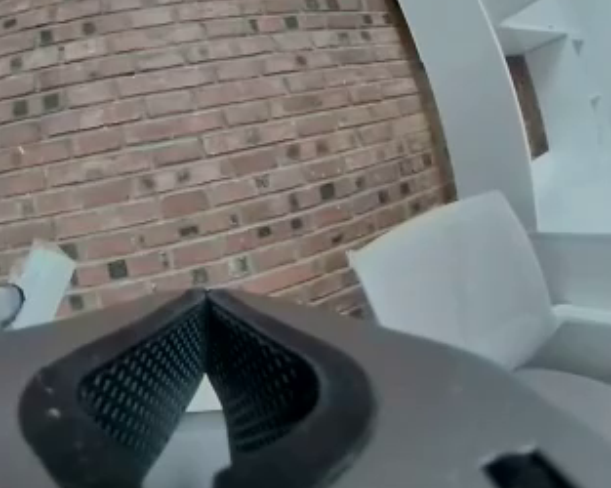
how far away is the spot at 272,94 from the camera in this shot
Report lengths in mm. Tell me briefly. Seen from the camera, the spot at 272,94 lies at a depth of 682 millimeters.
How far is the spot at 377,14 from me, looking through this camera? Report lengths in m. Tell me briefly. From the viewpoint of this photo, the spot at 377,14 is 0.809 meters away.
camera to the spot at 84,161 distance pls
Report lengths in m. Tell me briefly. Relative to the camera, the spot at 84,161 sits at a depth of 0.506 meters.
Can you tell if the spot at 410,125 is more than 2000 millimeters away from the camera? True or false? False
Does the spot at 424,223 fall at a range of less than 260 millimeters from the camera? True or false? False
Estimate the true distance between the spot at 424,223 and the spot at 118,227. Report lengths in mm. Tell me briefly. Between the spot at 424,223 and the spot at 118,227, the distance is 657 millimeters.
